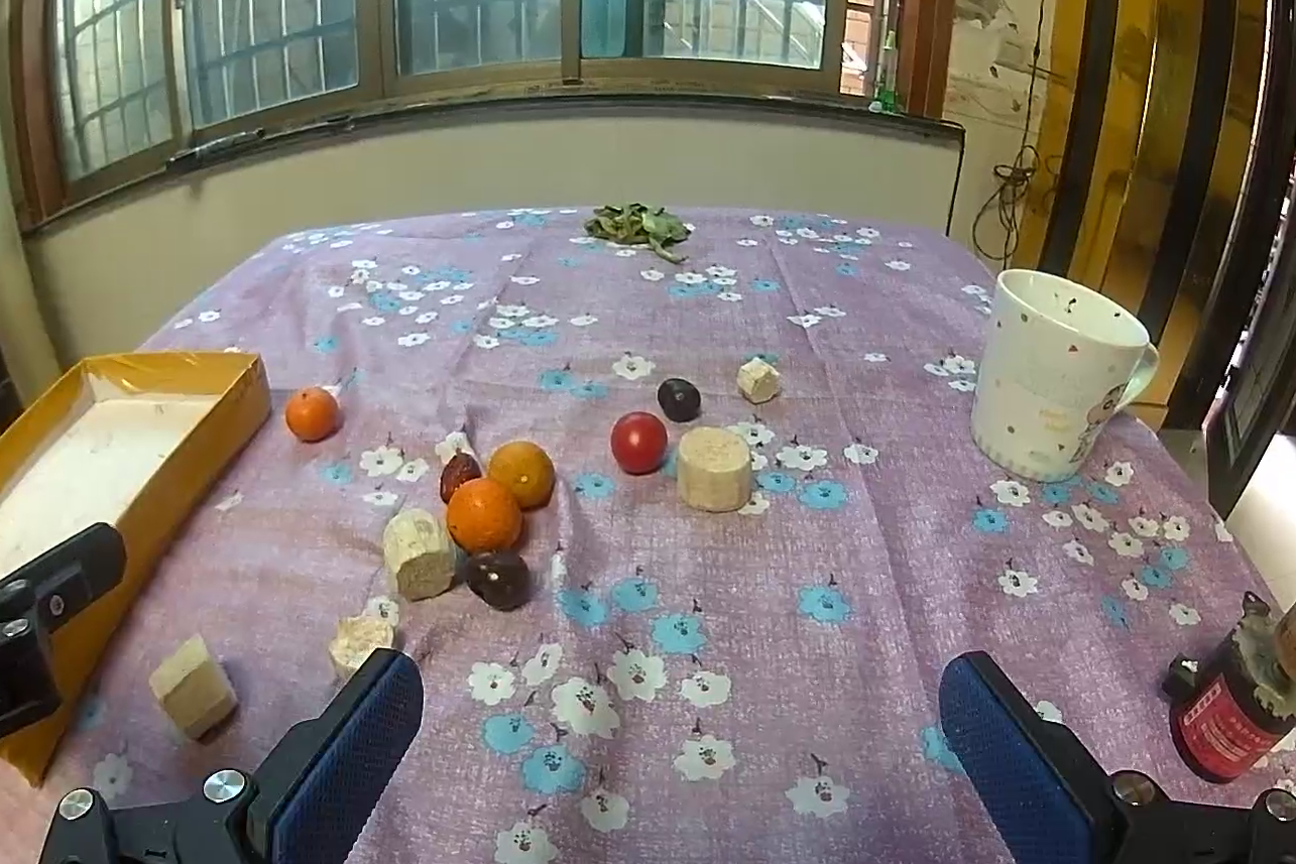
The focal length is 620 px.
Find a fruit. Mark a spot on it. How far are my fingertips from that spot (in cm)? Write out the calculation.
Where the fingertips would meet: at (682, 645), depth ≈ 12.9 cm
Fruit: at (521, 468), depth ≈ 28.6 cm
Forward = object depth − fingertip depth = 28.6 − 12.9 = 15.7 cm
Right of the fingertips ≈ -7.4 cm
Down from the fingertips ≈ -3.9 cm
Total distance = √(forward² + right² + down²) = √(15.7² + (-7.4)² + (-3.9)²) = 17.8 cm
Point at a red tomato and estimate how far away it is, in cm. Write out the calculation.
Pixel: (639, 441)
Edges: (639, 411), (639, 474)
Span in pixels = 474 − 411 = 63 px
Real span ≈ 3.2 cm
Depth = focal length × real span ÷ span in pixels = 620 × 3.2 ÷ 63 = 31.5 cm
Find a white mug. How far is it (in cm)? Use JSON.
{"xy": [1071, 358], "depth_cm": 27.3}
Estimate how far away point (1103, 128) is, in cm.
96.6
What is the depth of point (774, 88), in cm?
122.8
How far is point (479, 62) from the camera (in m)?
1.206
